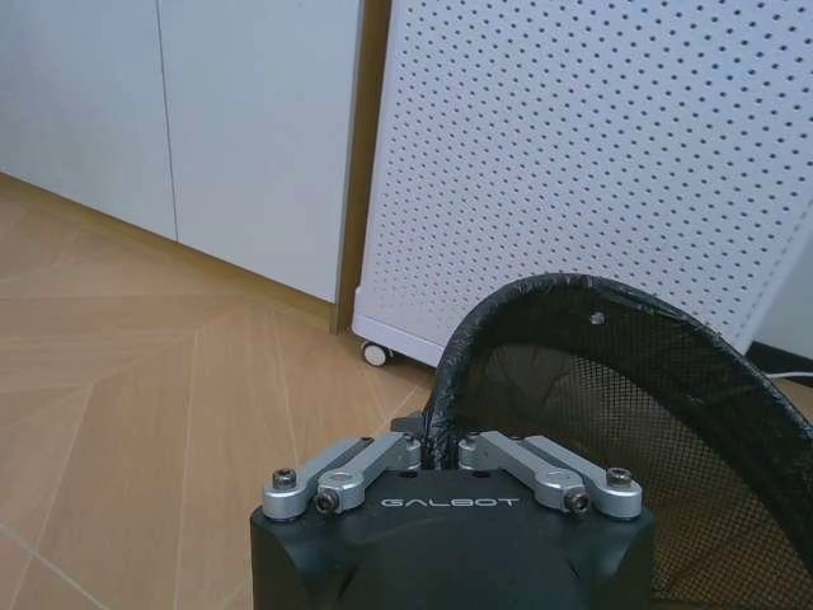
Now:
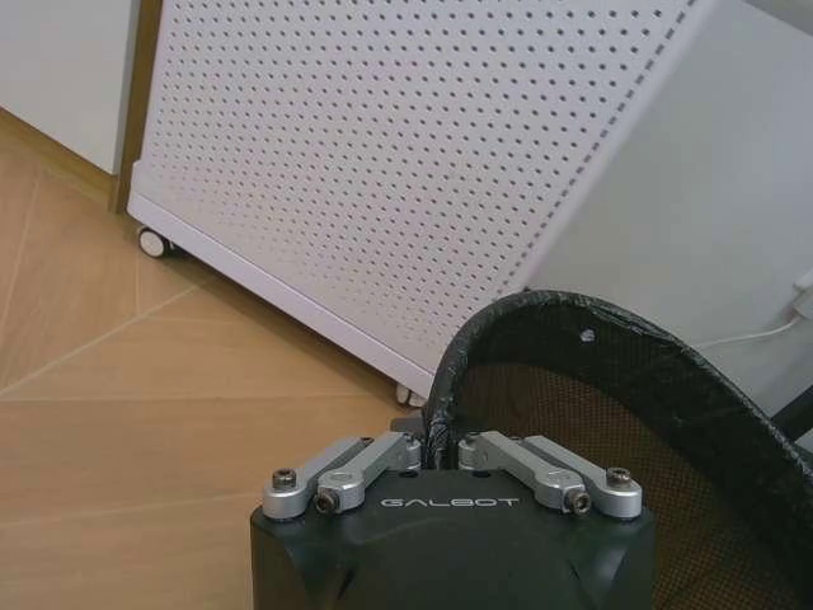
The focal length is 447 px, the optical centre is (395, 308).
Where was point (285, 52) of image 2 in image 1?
[472, 186]
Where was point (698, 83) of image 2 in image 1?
out of view
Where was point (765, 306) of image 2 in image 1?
out of view
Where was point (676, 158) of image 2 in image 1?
out of view
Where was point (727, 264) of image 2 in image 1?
out of view
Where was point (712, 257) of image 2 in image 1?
out of view
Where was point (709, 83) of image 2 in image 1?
out of view
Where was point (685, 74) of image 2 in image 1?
out of view
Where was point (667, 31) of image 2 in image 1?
out of view
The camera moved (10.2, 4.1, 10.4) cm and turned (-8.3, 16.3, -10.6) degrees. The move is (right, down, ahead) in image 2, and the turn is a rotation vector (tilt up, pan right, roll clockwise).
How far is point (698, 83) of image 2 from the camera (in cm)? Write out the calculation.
Match in image 1: out of view, so can't triangulate
Estimated depth ≈ 68.2 cm
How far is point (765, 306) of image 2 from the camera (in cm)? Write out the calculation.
Match in image 1: out of view, so can't triangulate
Estimated depth ≈ 78.2 cm
